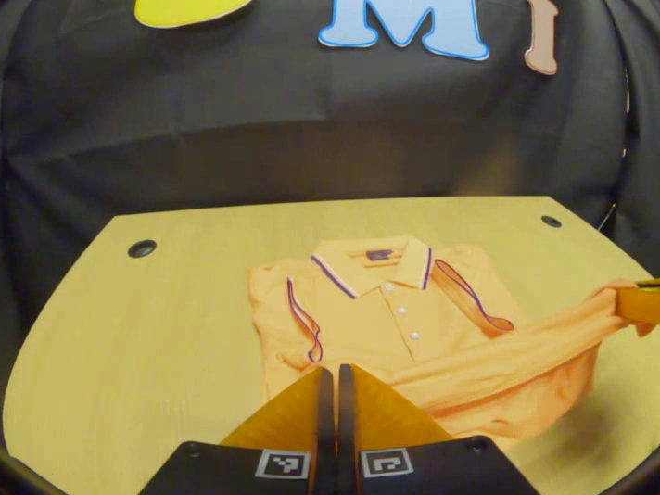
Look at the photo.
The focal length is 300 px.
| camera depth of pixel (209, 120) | 0.502 m |
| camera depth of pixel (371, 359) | 0.289 m |
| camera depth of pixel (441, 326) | 0.323 m |
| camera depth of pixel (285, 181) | 0.600 m |
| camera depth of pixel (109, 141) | 0.484 m |
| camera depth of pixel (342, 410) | 0.098 m |
